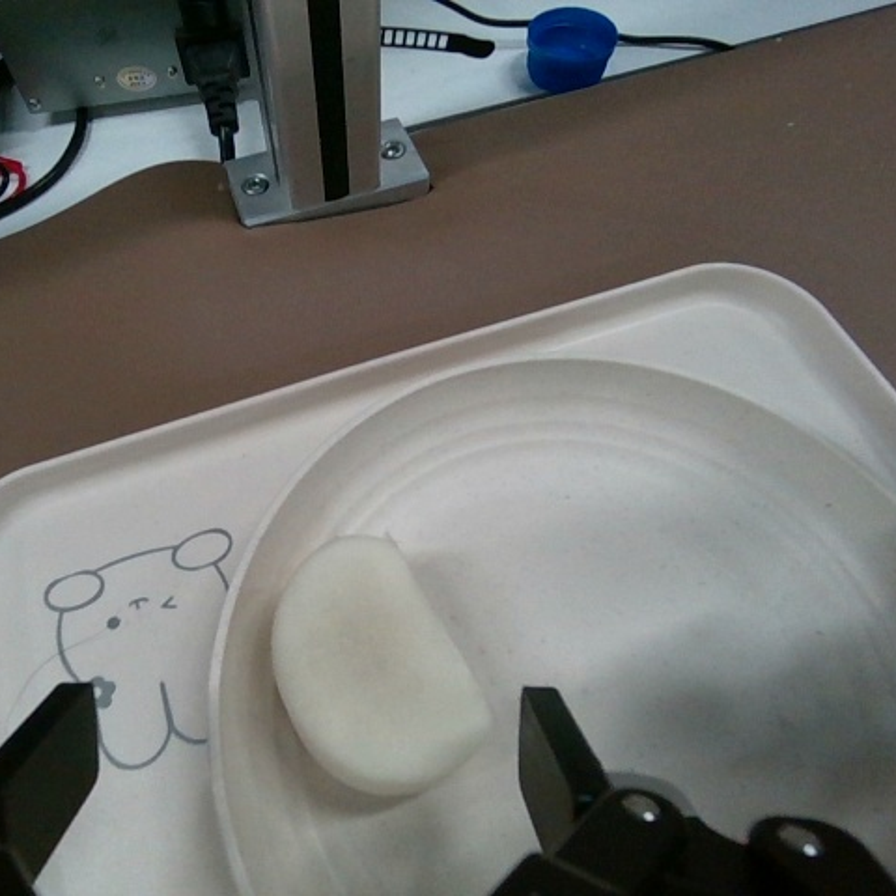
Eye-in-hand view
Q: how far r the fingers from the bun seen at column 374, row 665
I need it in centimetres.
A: 2.1 cm
